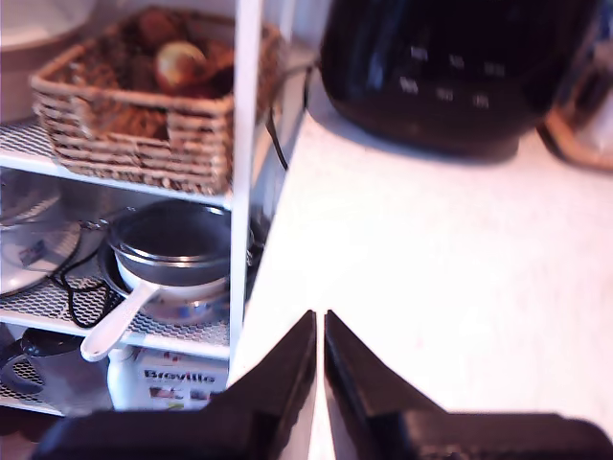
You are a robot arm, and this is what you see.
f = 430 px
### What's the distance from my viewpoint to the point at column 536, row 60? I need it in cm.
around 35.3 centimetres

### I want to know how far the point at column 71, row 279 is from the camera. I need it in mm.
around 751 millimetres

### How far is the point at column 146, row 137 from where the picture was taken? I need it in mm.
around 449 millimetres

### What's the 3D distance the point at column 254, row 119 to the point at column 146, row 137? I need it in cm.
around 11.6 centimetres

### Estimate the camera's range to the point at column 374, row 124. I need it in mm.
around 416 millimetres

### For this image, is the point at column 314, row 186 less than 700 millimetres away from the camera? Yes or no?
yes

